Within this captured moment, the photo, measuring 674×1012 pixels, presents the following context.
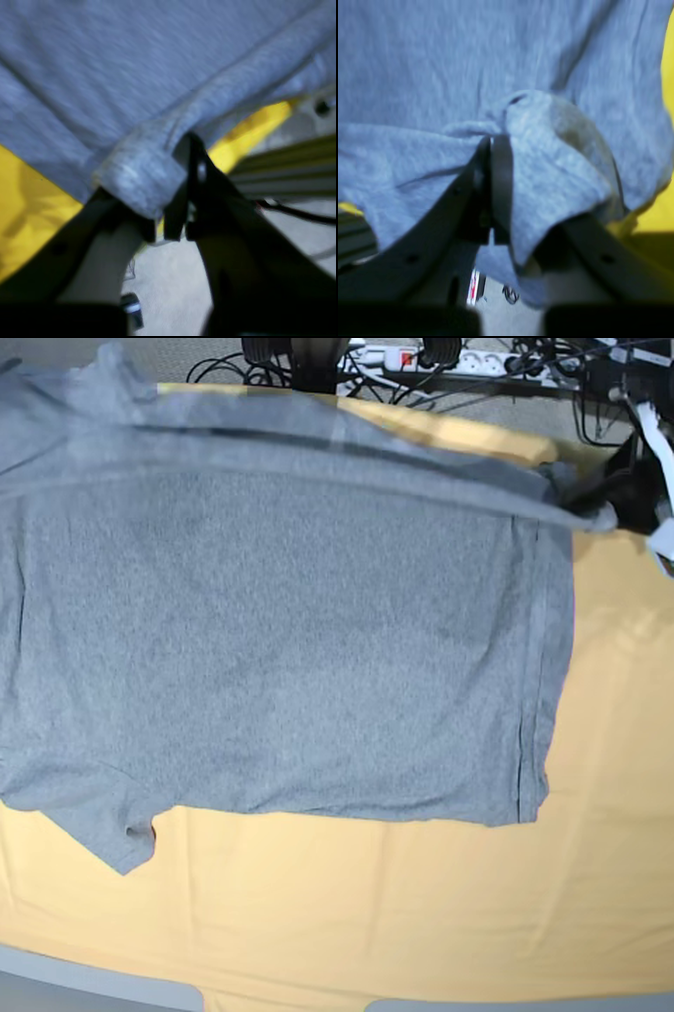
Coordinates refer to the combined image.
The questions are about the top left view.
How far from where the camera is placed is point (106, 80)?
8.54 inches

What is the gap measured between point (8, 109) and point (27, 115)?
1.5 centimetres

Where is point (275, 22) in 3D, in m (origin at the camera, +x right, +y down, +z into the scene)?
(0.119, -0.161, 0.282)

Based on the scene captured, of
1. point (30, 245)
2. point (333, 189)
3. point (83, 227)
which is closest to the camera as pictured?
point (83, 227)

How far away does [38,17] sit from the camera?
0.204m

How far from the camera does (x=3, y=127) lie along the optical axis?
19.1 centimetres

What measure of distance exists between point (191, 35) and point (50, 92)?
0.144 m

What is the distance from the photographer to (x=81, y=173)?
199 mm

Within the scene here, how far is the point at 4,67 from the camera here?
19.6 centimetres

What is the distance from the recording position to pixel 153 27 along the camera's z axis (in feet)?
0.785

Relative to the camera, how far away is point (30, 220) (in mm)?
191

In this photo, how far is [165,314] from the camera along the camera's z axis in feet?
3.140

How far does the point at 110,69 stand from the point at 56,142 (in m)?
0.078

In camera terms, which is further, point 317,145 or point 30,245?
point 317,145

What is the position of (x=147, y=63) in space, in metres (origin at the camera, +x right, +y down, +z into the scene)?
(-0.019, -0.095, 0.232)

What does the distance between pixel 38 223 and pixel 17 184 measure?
0.033 metres

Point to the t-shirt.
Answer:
(144, 172)
